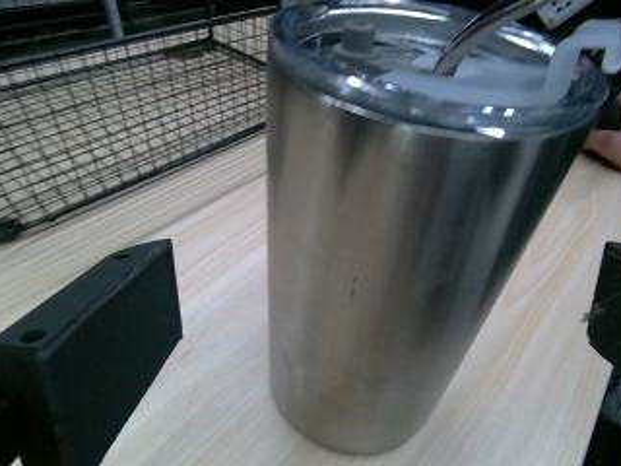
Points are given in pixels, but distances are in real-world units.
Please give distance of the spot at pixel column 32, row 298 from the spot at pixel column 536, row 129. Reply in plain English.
In the real scene, the spot at pixel column 32, row 298 and the spot at pixel column 536, row 129 are separated by 0.273 m, point to point.
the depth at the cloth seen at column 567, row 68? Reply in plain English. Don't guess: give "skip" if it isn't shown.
skip
